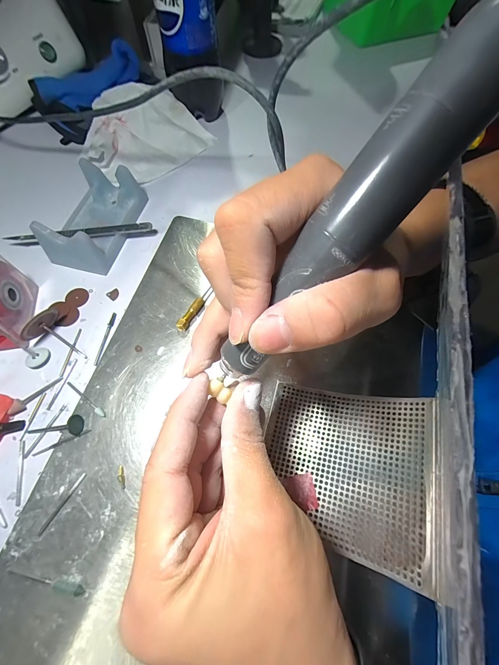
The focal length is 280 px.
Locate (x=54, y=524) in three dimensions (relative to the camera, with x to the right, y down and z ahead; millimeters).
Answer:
(-135, 133, 187)

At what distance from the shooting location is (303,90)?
417mm

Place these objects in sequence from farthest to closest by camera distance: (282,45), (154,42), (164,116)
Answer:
(282,45) → (154,42) → (164,116)

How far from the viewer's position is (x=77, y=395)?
0.22 metres

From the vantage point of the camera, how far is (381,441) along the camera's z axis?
7.00 inches

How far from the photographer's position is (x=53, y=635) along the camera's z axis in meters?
0.16

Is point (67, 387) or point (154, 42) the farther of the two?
point (154, 42)

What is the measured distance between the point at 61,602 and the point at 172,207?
1.128 ft

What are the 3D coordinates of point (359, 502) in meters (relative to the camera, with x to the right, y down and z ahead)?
(0.068, 0.107, 0.169)

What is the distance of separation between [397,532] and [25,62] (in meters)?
0.58

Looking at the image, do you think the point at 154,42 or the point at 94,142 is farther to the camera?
the point at 154,42

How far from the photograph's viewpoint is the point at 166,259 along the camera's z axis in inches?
11.13

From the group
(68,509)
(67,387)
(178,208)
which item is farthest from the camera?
(178,208)

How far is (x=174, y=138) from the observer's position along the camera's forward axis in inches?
13.71

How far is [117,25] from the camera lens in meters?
0.39

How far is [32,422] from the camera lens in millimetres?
215

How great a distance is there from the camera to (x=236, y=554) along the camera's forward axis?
0.10 m

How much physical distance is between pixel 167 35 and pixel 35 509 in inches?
18.04

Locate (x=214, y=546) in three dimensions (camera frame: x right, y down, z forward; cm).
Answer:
(-1.3, 8.2, 10.3)

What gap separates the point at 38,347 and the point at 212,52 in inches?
14.25

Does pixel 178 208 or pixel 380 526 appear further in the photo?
pixel 178 208

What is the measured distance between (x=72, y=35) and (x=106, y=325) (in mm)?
394

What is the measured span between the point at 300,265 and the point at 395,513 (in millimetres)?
153
